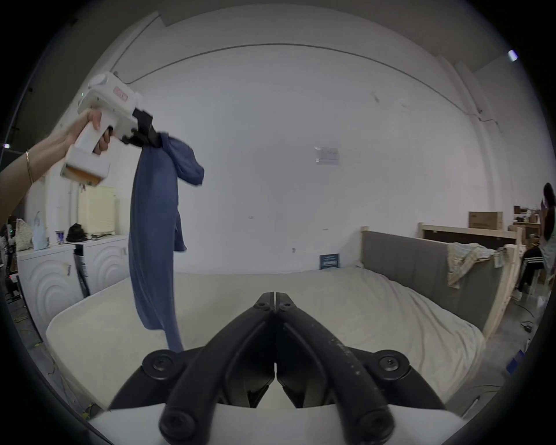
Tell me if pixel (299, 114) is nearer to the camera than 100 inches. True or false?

true

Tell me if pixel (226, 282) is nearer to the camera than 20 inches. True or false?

false

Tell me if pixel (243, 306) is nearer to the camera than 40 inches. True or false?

true

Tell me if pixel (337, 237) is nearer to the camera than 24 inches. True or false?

false

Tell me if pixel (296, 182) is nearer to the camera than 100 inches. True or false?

true

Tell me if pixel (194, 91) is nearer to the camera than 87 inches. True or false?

true

